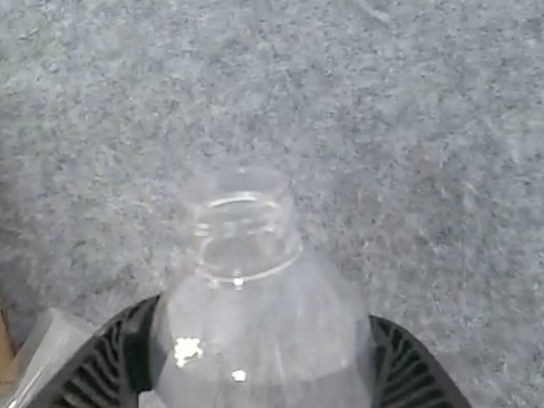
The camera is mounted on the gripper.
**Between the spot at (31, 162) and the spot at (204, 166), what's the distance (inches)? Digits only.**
3.6

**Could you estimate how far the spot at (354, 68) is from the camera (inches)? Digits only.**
12.2

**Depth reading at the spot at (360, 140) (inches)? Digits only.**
11.5

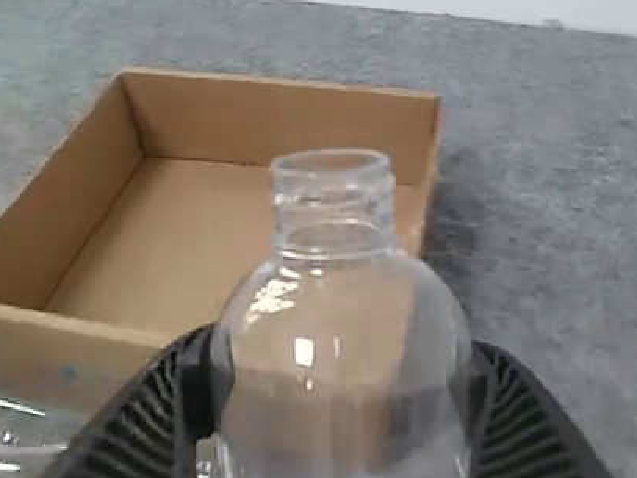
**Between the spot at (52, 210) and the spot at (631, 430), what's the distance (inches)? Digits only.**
9.7

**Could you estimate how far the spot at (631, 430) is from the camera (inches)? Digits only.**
9.7

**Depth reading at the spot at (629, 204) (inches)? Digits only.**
12.8

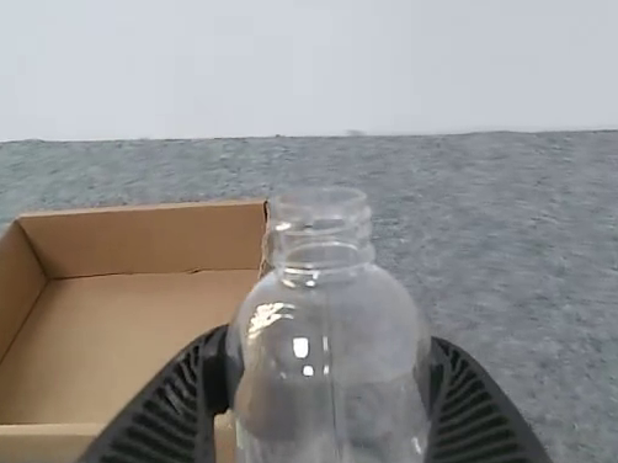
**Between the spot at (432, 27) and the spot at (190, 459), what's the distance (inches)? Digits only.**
16.4

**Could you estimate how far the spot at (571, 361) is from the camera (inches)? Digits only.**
11.2

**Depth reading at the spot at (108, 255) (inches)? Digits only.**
14.3

